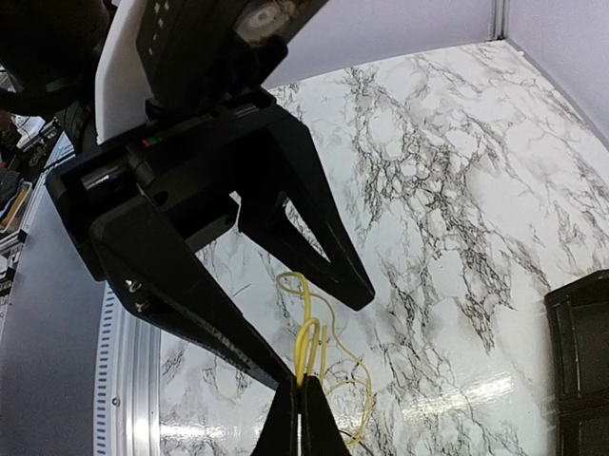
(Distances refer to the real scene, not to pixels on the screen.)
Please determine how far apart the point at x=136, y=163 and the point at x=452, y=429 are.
0.333 meters
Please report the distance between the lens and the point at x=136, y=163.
0.096 meters
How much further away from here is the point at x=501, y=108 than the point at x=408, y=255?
0.073 meters
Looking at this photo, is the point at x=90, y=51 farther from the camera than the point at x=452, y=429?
No
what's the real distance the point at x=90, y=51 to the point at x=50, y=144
1.274 meters
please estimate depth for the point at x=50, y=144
1.014 meters
